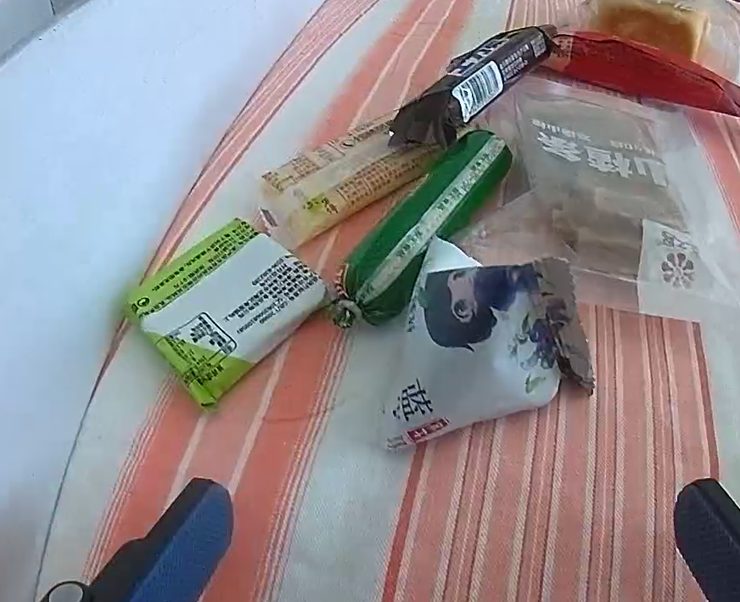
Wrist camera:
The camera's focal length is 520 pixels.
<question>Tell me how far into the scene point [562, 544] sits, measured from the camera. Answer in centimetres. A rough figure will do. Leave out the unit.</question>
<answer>11</answer>
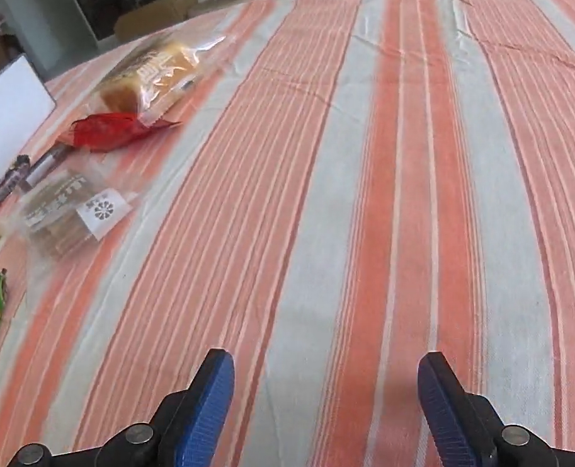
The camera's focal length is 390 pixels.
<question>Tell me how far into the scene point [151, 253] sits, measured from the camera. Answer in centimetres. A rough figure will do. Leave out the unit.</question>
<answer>22</answer>
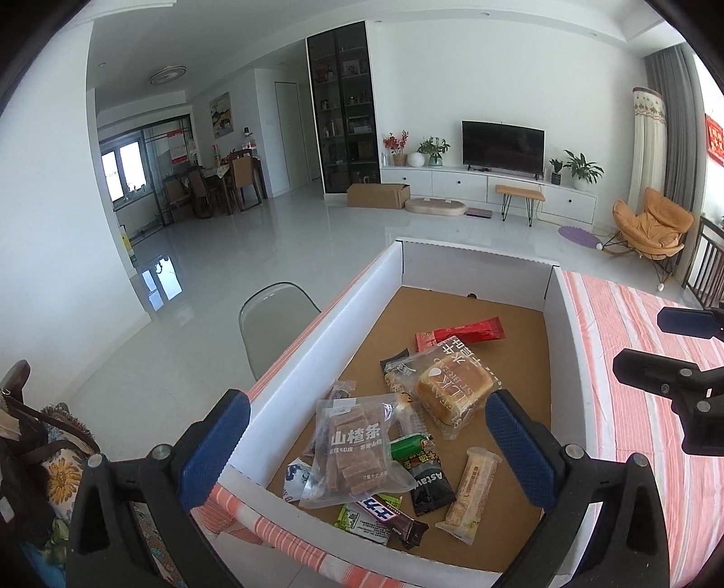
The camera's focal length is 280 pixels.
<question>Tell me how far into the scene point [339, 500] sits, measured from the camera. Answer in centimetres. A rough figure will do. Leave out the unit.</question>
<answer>22</answer>
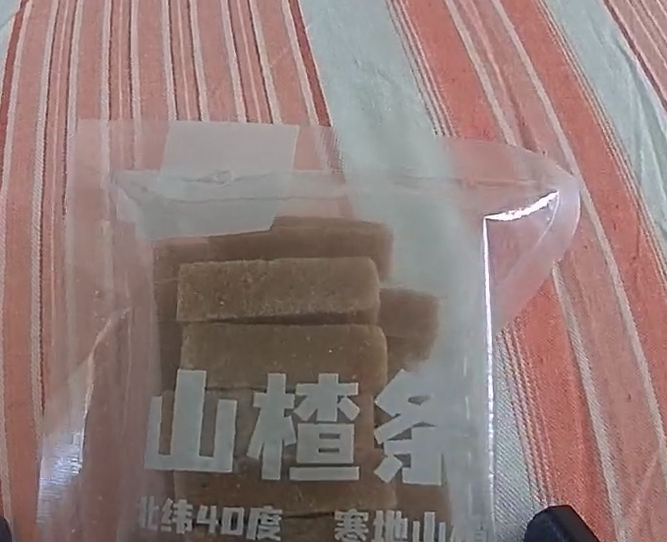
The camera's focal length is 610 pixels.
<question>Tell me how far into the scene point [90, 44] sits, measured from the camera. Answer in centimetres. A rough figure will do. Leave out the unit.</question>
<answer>15</answer>
